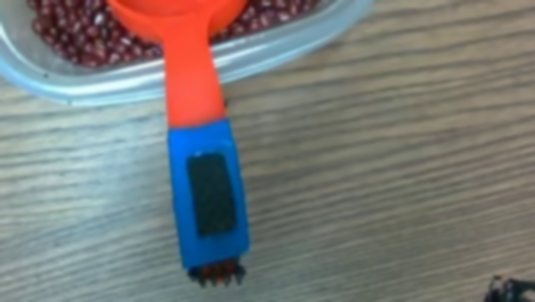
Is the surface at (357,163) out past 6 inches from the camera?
Yes.
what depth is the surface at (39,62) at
About 8.6 inches.
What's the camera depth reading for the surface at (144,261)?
About 11.4 inches.
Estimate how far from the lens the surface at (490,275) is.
About 12.2 inches.
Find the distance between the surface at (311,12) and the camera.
About 9.7 inches.
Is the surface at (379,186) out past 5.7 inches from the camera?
Yes.
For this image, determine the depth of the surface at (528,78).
About 11.8 inches.
